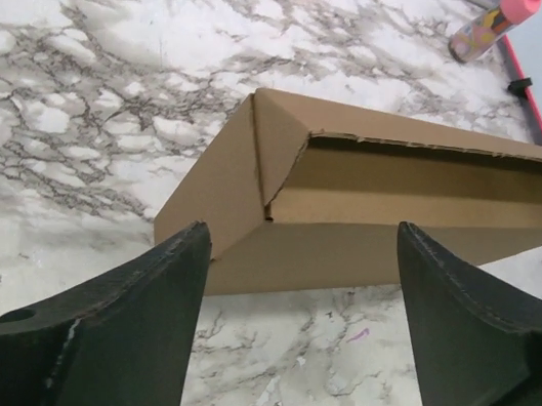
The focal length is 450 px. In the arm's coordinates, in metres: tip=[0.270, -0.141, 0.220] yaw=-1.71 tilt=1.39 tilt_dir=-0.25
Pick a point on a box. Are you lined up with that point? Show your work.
Box: at (318, 170)
Where the gripper would land if lowered straight down: (155, 325)
Error right in the image ≈ 0.022 m
Error up in the image ≈ 0.042 m
Image right, in the arm's axes = (cos(yaw), sin(yaw)) = (cos(-1.71), sin(-1.71)) = (-0.139, -0.990)
Image up, in the arm's axes = (-sin(yaw), cos(yaw)) = (0.990, -0.139)
Move = error right * image right + error up * image up = 0.022 * (-0.139, -0.990) + 0.042 * (0.990, -0.139) = (0.039, -0.028) m
Target = tip + move = (0.270, -0.141) + (0.039, -0.028) = (0.309, -0.169) m
Length of the move = sqrt(0.039^2 + (-0.028)^2) = 0.048 m
Lined up (within 0.02 m)? 0.048 >= 0.02, so no
